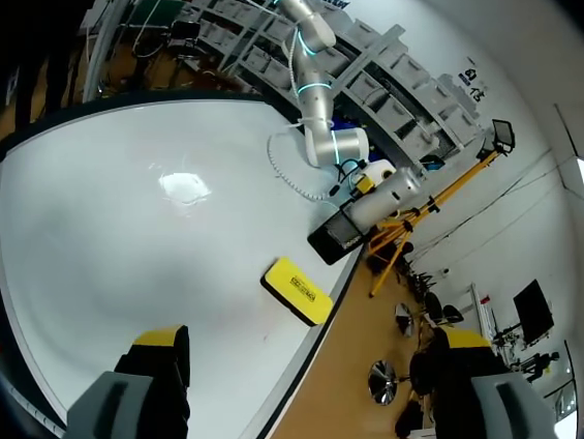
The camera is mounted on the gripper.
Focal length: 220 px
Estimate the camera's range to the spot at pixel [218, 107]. It's about 53.3cm away.
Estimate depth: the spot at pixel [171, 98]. Around 43.0cm.
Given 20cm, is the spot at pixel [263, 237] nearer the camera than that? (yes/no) No
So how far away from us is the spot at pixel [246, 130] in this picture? Somewhere near 53.7cm.
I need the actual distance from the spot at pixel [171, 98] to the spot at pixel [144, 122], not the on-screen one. Best guess: 14.1cm.
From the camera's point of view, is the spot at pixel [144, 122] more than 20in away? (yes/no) No
